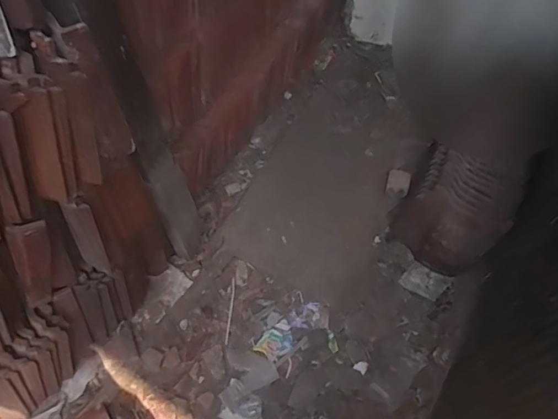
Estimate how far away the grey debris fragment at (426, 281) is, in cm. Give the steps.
Endpoints: (404, 272), (445, 290)
Actual size: about 16.5 cm
Size in pixels = sqrt((445 - 404)^2 + (290 - 272)^2) = 45 px
Focal length: about 440 px
Distance = focal length * actual size / size in pixels = 440 * 16.5 / 45 = 161.3 cm
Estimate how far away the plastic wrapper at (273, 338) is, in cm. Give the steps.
Endpoints: (254, 351), (289, 324)
Actual size: about 14.6 cm
Size in pixels = sqrt((289 - 254)^2 + (351 - 324)^2) = 44 px
Distance = focal length * actual size / size in pixels = 440 * 14.6 / 44 = 146.0 cm
